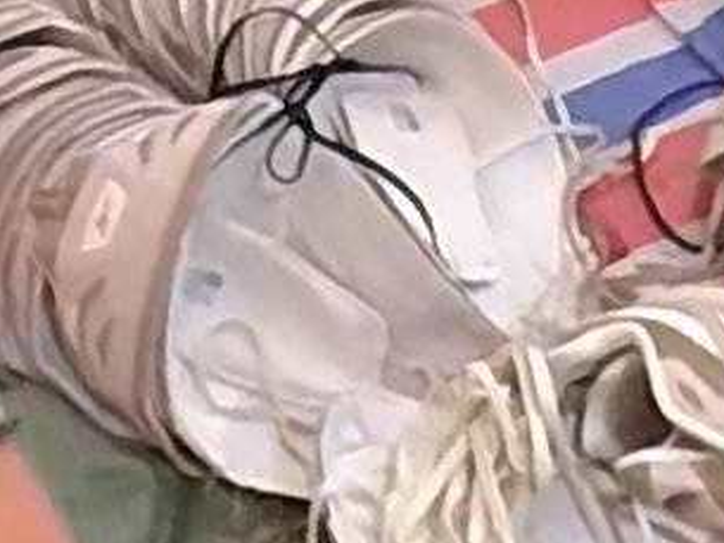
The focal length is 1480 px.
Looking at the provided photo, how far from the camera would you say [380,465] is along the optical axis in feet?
2.637

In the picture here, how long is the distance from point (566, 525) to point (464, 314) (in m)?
0.150

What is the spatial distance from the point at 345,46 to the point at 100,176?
19.7cm

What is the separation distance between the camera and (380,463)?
0.804 m

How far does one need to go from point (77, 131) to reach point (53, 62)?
0.067 metres

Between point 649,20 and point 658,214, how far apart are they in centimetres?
26.2

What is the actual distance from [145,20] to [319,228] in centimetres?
26.2

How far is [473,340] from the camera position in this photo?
886 millimetres

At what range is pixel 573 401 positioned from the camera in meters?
0.821

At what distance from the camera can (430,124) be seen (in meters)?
1.042

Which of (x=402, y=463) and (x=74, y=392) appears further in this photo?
(x=74, y=392)

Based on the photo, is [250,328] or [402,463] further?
[250,328]

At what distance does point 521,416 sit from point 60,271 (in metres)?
0.301

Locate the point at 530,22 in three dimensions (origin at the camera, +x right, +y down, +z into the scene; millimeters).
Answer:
(150, -225, 1340)

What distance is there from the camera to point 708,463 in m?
0.756

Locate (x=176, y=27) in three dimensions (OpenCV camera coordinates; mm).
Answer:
(-136, -180, 1073)

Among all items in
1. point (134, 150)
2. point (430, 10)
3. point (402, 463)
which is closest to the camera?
point (402, 463)

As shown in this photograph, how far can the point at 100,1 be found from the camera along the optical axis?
108.5cm

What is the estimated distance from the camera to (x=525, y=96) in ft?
3.394

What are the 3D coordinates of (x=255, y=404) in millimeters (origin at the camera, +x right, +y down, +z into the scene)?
(-68, 82, 933)

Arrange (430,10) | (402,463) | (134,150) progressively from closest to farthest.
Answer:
(402,463) → (134,150) → (430,10)

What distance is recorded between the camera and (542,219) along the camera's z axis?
39.92 inches
